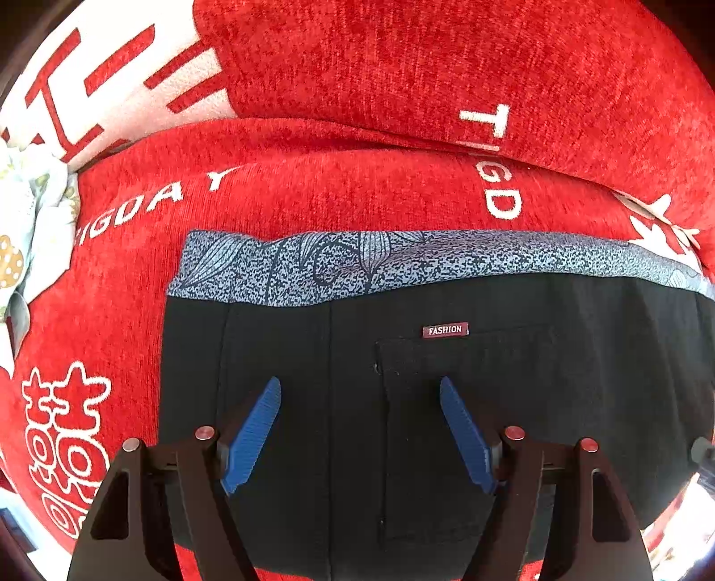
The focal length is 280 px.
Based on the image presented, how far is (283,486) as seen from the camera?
111 mm

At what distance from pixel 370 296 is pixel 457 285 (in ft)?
0.146

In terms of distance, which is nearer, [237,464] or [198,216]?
[237,464]

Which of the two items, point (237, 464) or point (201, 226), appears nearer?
point (237, 464)

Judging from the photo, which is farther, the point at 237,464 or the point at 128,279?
the point at 128,279

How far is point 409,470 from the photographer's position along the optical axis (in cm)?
10.9

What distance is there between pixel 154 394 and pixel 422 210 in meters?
0.209

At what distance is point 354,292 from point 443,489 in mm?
108

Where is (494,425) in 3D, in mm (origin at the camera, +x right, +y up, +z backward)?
(44, -40, -75)

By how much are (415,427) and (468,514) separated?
5.6cm

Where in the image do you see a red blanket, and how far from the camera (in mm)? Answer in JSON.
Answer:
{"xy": [358, 187], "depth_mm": 159}

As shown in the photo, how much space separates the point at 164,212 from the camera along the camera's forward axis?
0.165 meters

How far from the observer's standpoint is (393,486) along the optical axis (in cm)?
10.7

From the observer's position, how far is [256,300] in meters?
0.143

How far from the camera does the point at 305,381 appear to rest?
5.04 inches

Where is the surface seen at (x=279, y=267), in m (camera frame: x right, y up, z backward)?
(-0.044, 0.020, -0.146)

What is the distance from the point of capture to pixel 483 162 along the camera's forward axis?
0.535ft

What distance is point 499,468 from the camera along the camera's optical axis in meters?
0.061
